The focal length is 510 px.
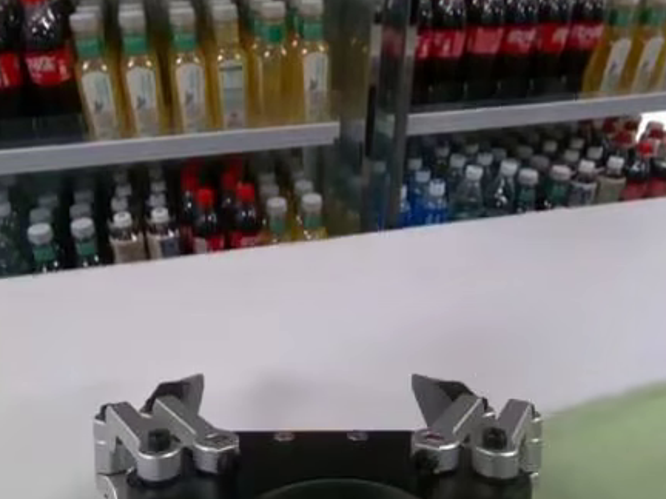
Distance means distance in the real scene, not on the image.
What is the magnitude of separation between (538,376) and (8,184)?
104.2 cm

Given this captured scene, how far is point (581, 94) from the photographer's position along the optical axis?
1093mm

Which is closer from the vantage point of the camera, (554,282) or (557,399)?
(557,399)

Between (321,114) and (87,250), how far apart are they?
1.634 ft

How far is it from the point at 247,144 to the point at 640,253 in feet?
2.074

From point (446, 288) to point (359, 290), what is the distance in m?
0.062

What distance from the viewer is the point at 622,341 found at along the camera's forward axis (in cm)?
33.4

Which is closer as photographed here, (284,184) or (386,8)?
(386,8)

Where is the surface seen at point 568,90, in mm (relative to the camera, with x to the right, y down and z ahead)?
(479, -327, 1090)

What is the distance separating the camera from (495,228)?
1.463ft

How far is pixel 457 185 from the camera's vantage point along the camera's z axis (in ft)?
3.668

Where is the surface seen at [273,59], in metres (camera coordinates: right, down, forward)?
(-0.103, -0.325, 0.864)

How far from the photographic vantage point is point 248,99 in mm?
886

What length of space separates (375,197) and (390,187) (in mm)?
33

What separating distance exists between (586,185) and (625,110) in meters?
0.167

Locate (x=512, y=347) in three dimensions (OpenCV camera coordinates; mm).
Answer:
(110, 61, 323)

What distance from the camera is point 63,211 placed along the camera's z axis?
96.0 centimetres

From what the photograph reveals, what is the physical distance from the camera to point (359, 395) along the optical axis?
28.2 cm

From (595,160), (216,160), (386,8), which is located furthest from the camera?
(595,160)

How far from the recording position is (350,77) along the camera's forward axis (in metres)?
0.854

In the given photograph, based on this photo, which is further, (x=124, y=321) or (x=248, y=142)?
(x=248, y=142)

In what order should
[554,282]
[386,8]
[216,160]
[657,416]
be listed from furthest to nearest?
[216,160], [386,8], [554,282], [657,416]

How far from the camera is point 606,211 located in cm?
48.3
